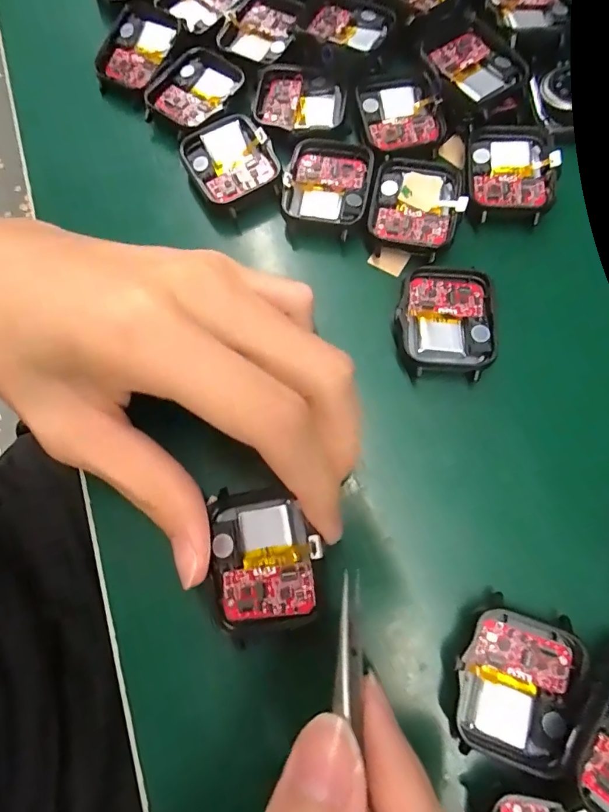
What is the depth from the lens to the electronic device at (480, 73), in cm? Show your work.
Opposite edges: (434, 32), (511, 110)
Physical span across the view ≈ 4.9 cm
Span in the image = sqrt((511 - 434)^2 + (110 - 32)^2) = 110 px
Focal length ≈ 440 px
Depth = focal length * physical span / span in the image = 440 * 4.9 / 110 = 19.6 cm
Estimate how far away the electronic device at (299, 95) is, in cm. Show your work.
Opposite edges: (254, 99), (346, 99)
Physical span across the view ≈ 4.3 cm
Span in the image = 346 - 254 = 92 px
Depth = focal length * physical span / span in the image = 440 * 4.3 / 92 = 20.6 cm
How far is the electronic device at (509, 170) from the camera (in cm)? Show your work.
Opposite edges: (532, 126), (532, 226)
Physical span across the view ≈ 4.3 cm
Span in the image = 226 - 126 = 100 px
Depth = focal length * physical span / span in the image = 440 * 4.3 / 100 = 18.9 cm
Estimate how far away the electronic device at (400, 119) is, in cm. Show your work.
Opposite edges: (359, 115), (443, 115)
Physical span across the view ≈ 3.9 cm
Span in the image = 443 - 359 = 84 px
Depth = focal length * physical span / span in the image = 440 * 3.9 / 84 = 20.4 cm
